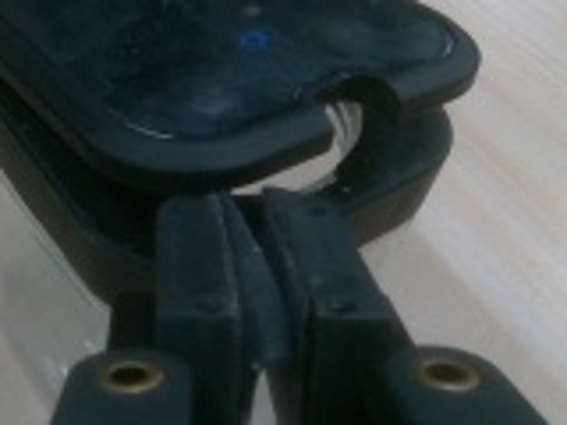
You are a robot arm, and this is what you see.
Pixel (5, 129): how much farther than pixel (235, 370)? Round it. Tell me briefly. About 2 inches further away.
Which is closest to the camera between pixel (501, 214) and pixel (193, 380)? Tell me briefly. Should be pixel (193, 380).
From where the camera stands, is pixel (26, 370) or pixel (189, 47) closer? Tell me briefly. Closer: pixel (189, 47)
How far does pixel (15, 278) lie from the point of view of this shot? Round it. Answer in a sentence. I'd say 8 inches.
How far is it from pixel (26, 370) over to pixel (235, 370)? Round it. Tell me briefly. Looks like 5 inches.
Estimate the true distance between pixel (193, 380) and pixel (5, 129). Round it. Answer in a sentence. That's roughly 3 inches.
